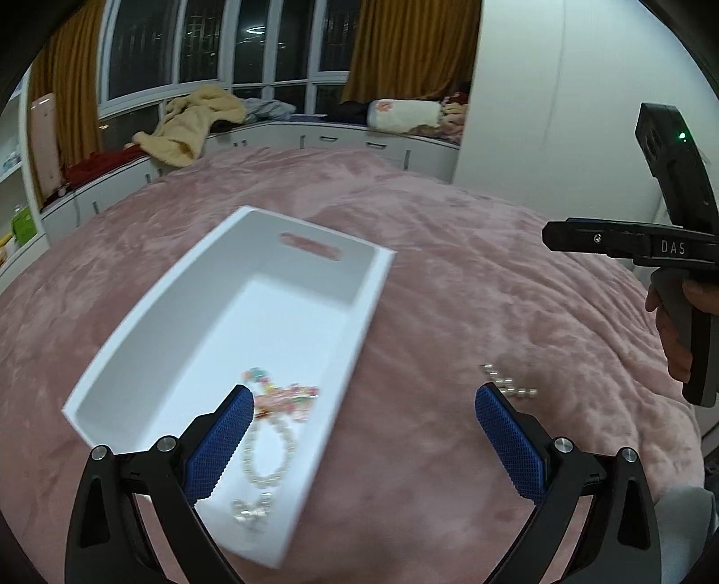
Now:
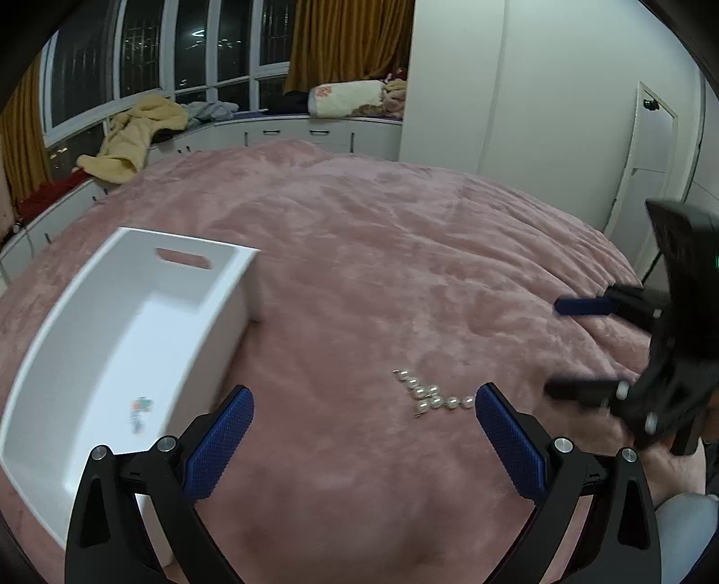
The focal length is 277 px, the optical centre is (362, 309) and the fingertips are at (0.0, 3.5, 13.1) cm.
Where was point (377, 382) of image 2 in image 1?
[468, 371]
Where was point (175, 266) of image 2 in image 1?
[298, 252]
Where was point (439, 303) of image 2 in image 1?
[508, 317]
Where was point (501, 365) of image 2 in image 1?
[554, 369]
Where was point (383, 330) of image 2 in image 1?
[469, 332]
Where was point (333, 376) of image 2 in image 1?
[436, 363]
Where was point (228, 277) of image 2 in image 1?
[376, 271]
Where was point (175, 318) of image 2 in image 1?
[289, 300]
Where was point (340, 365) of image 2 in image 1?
[441, 356]
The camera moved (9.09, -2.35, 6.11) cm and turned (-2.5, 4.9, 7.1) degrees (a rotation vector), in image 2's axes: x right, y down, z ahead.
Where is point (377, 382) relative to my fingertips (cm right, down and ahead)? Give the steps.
In image 1: (468, 371)
Lens distortion: too large to triangulate
Depth by eye ~ 25.3 cm
Right of the camera = (x - centre x) * depth / focal length = (377 - 362) * 25.3 / 277 = 1.4 cm
Down from the camera = (y - centre y) * depth / focal length = (382 - 309) * 25.3 / 277 = 6.7 cm
From the fingertips = (right, down, depth) - fingertips = (1.4, 6.7, 25.3) - (0.0, 3.5, 13.1) = (1.4, 3.2, 12.2) cm
Between the fingers? no
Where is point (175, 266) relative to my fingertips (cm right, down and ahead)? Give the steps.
In image 1: (298, 252)
Lens distortion: too large to triangulate
Depth by eye ~ 24.7 cm
Right of the camera ~ -20.2 cm
Down from the camera ~ -4.7 cm
From the fingertips = (right, down, depth) - fingertips = (-20.2, -4.7, 24.7) - (0.0, 3.5, 13.1) = (-20.2, -8.2, 11.6) cm
Between the fingers? no
